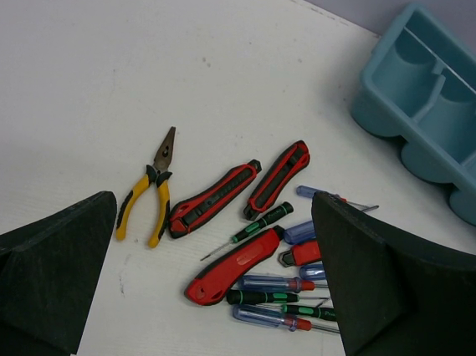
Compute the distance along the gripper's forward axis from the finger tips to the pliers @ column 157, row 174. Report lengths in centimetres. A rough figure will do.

about 16 centimetres

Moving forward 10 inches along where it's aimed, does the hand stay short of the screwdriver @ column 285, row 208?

no

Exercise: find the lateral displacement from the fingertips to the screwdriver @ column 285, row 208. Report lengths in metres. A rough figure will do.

0.09 metres right

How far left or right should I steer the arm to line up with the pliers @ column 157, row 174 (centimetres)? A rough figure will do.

8 centimetres left

